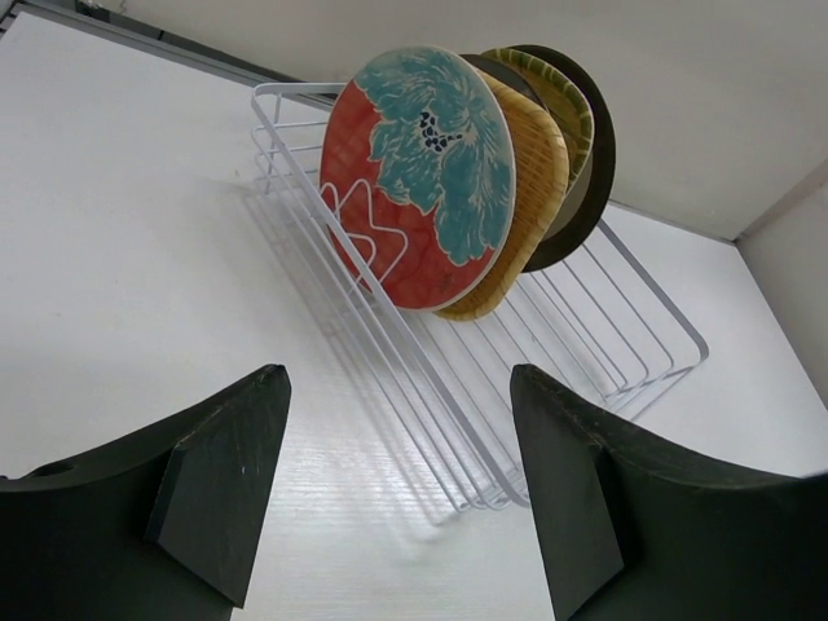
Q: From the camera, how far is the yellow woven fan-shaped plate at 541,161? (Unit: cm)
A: About 38.1 cm
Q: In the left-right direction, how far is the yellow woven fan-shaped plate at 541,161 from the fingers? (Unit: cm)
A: Right by 10.0 cm
